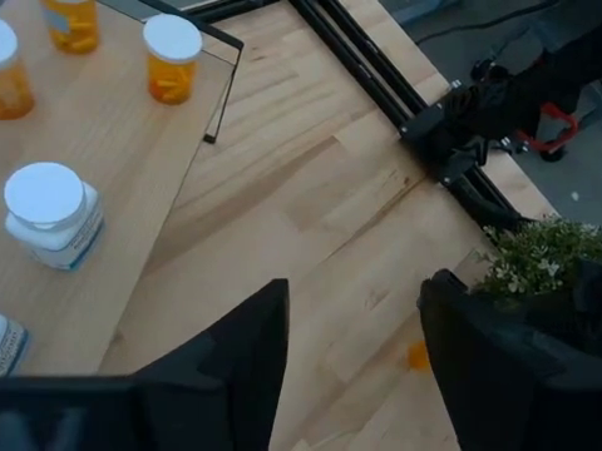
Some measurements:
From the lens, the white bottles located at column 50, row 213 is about 23.7 cm away.
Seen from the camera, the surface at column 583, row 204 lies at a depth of 208.6 cm.
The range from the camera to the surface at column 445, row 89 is 76.7 cm.
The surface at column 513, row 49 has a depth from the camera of 232.9 cm.
